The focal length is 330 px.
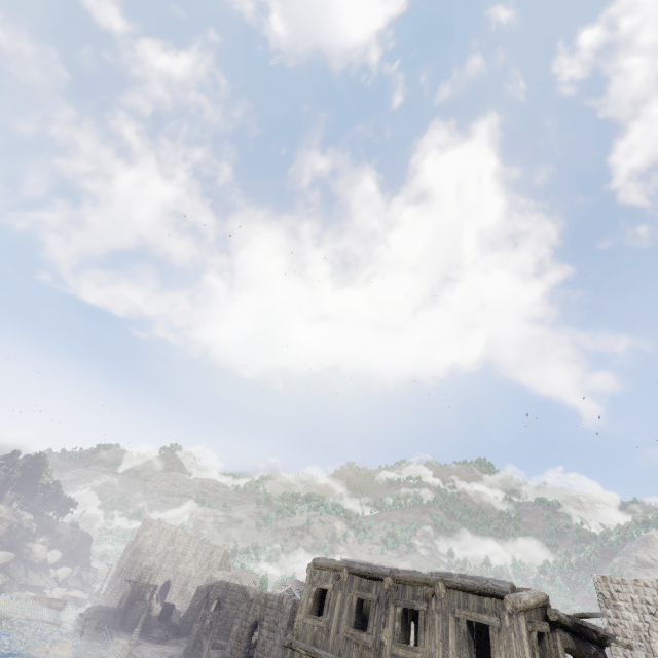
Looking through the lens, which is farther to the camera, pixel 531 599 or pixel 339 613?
pixel 339 613

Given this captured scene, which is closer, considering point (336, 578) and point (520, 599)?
point (520, 599)

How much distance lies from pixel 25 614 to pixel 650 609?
6804cm

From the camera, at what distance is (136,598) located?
45.3m

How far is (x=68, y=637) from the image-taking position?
3866 centimetres

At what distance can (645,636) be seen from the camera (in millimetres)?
17891

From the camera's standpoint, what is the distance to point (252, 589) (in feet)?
162

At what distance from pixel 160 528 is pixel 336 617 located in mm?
64992

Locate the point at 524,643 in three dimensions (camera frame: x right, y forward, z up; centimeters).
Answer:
(530, 890, -850)

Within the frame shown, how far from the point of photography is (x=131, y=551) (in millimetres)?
61219

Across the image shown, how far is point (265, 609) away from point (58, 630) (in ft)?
108

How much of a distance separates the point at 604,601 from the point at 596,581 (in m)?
0.99

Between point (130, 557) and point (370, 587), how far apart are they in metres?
66.0

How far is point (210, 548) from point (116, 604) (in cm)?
2481

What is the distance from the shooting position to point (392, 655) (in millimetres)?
10828

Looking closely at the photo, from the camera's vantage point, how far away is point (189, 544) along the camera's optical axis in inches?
2522

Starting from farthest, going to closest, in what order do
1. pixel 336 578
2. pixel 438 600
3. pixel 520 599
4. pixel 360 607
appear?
pixel 336 578 > pixel 360 607 > pixel 438 600 > pixel 520 599

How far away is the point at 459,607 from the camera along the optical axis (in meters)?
10.3

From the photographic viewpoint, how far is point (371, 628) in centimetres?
1172

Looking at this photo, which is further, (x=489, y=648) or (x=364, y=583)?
(x=364, y=583)

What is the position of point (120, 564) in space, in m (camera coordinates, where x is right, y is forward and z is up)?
(-38.66, 61.09, -43.82)

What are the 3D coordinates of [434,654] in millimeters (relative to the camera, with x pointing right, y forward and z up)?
(3221, 10055, -9945)

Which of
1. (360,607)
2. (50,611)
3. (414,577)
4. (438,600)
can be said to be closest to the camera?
(438,600)
